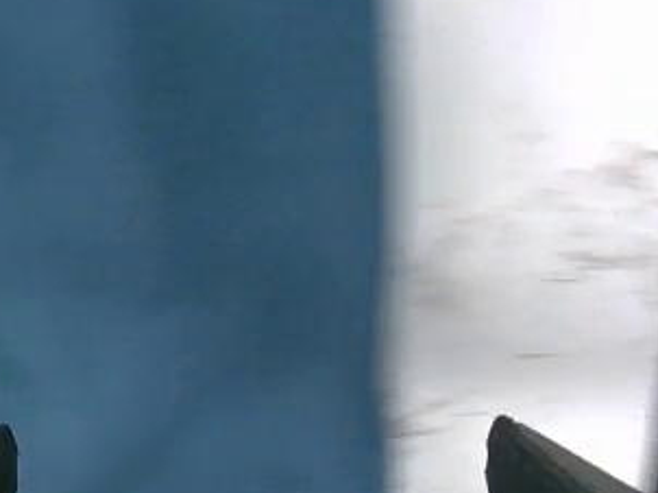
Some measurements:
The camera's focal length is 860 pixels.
what is distance of the point at column 140, row 127 to the camera
Use cm. Number only. Answer: 19.0
What is the depth value of the point at column 14, row 350, in cm? Number only. Answer: 22.5
How distant is the point at column 336, row 92 from the point at column 351, row 249, in cm? Number only. Answer: 3.6
How far is the point at column 526, row 371 from where the picture was taken, in cm? Number only. Answer: 20.1
Give the 3D distance separating the point at column 526, row 371 and the point at column 14, row 350. Use cm. Number only. Answer: 13.3
